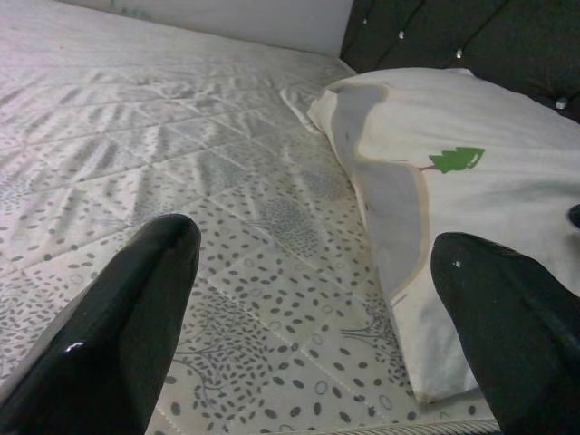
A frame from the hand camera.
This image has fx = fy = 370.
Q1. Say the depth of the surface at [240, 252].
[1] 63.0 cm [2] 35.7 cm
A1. [2] 35.7 cm

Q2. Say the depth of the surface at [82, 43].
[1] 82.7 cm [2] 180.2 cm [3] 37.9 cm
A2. [1] 82.7 cm

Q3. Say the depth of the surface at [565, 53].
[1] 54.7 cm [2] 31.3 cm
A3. [1] 54.7 cm

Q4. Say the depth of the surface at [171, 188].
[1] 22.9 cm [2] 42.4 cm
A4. [2] 42.4 cm

